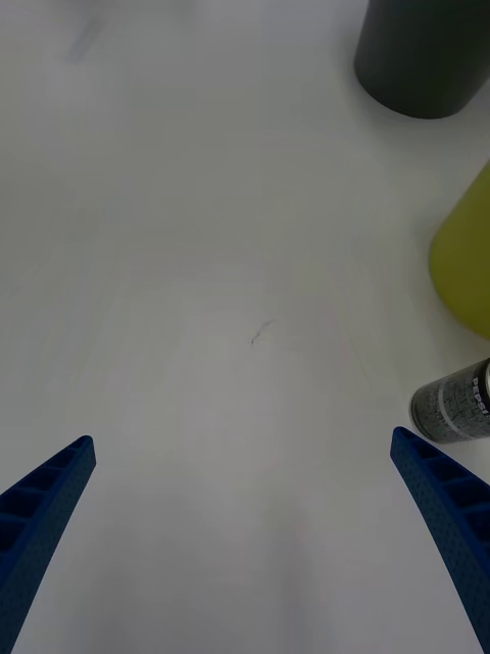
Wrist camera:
How far off is the gray bin near x=424, y=50 from whoever took this picture?
a. 0.676 m
b. 0.408 m
c. 1.122 m
d. 1.860 m
b.

Is the green bin near x=464, y=254 farther from the camera than the spot at pixel x=452, y=182, or is it the other way around?
a. the spot at pixel x=452, y=182
b. the green bin near x=464, y=254
a.

Hey, which is nearer the camera, the spot at pixel x=193, y=549 or the spot at pixel x=383, y=389?
a. the spot at pixel x=193, y=549
b. the spot at pixel x=383, y=389
a.

If you measured from the camera, would the spot at pixel x=438, y=188 or the can near x=456, y=401 be closer?
a. the spot at pixel x=438, y=188
b. the can near x=456, y=401
b.

